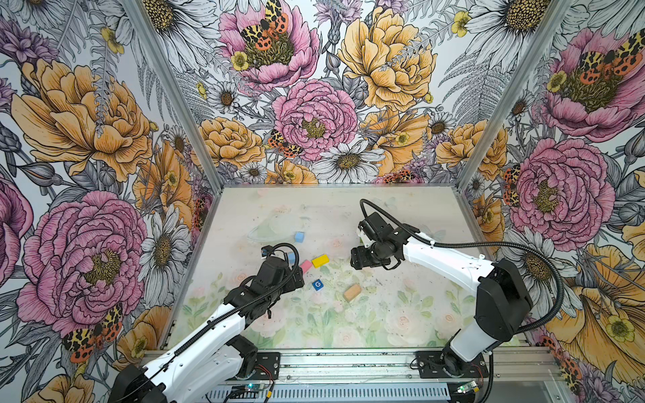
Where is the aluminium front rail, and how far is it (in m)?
(384, 369), 0.758 m
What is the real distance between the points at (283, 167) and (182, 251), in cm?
54.4
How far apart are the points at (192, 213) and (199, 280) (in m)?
0.285
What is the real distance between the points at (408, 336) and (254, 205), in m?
0.812
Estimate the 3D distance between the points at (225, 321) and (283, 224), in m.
0.598
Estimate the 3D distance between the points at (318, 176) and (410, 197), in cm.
44.9
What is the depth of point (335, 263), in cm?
97.7
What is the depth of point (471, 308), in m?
0.868
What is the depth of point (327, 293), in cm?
89.9
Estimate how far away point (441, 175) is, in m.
1.246
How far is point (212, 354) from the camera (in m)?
0.504
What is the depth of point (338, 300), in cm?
88.3
